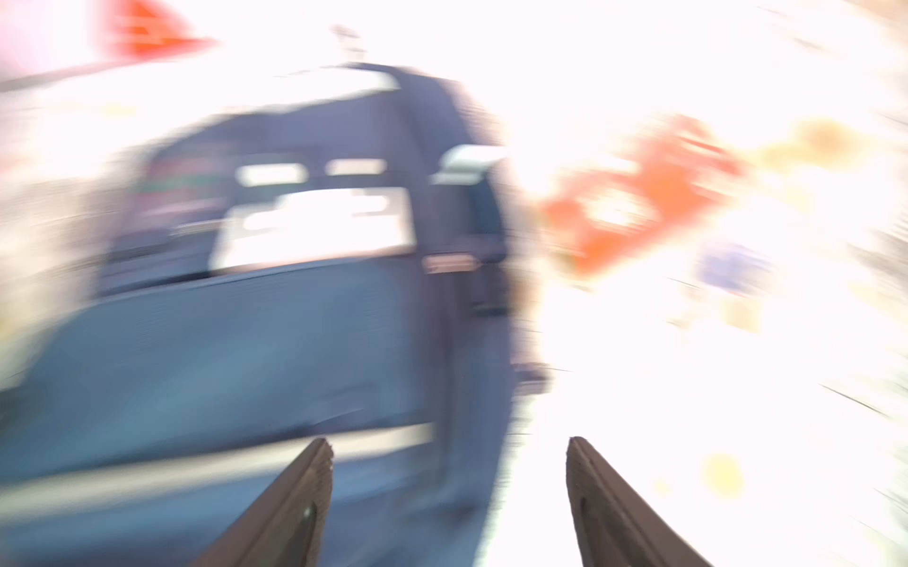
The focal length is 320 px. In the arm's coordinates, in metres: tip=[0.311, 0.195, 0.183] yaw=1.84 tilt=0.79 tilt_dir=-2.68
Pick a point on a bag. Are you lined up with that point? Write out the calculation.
Bag: at (187, 384)
Going straight down, the gripper lands at: (486, 409)
Offset right in the picture ≈ -0.159 m
Offset up in the picture ≈ 0.019 m
Picture right, in the arm's axes = (cos(yaw), sin(yaw)) = (cos(1.84), sin(1.84)) = (-0.266, 0.964)
Picture up, in the arm's axes = (-sin(yaw), cos(yaw)) = (-0.964, -0.266)
Move = offset right × picture right + offset up × picture up = -0.159 × (-0.266, 0.964) + 0.019 × (-0.964, -0.266) = (0.024, -0.158) m
Target = tip + move = (0.311, 0.195) + (0.024, -0.158) = (0.335, 0.037) m
Distance to move = √(0.024² + (-0.158)²) = 0.160 m
Lined up (within 0.02 m)? 0.160 ≥ 0.02, so no
